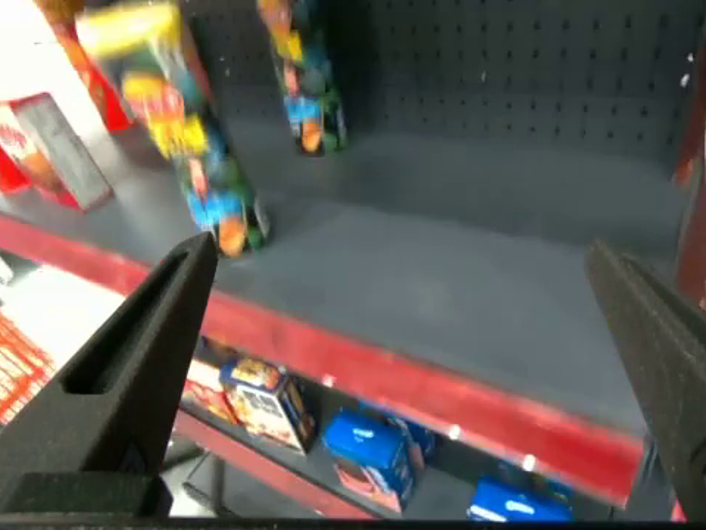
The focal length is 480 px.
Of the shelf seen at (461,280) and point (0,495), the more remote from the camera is the shelf seen at (461,280).
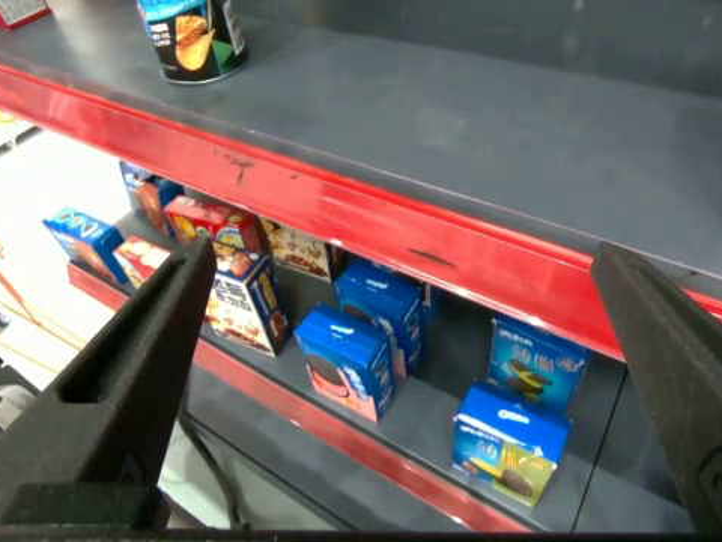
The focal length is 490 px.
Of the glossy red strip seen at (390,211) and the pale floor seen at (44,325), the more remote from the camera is the pale floor.
